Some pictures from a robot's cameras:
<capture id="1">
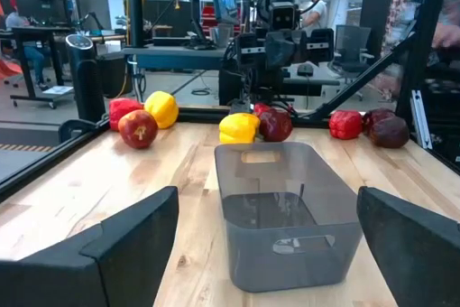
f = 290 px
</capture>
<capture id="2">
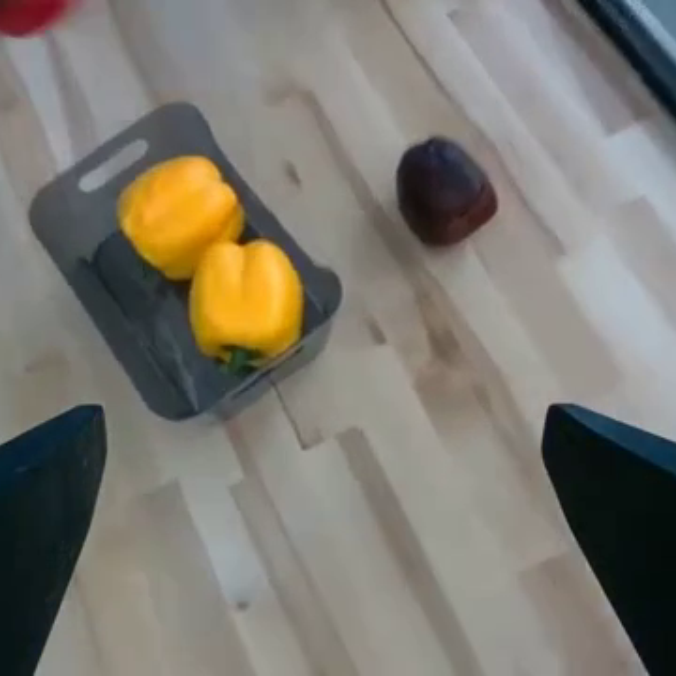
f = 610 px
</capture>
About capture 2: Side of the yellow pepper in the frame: left.
